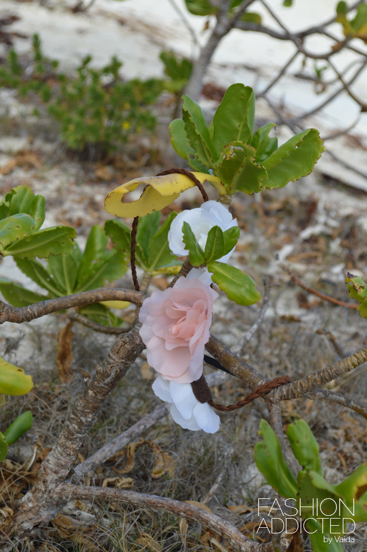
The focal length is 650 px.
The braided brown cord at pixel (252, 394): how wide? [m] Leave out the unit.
0.006

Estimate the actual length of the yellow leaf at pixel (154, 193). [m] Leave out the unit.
0.088

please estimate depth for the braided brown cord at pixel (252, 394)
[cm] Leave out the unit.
49.9

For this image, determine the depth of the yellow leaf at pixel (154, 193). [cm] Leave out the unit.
49.1

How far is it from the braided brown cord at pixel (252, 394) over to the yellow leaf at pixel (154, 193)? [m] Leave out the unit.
0.171

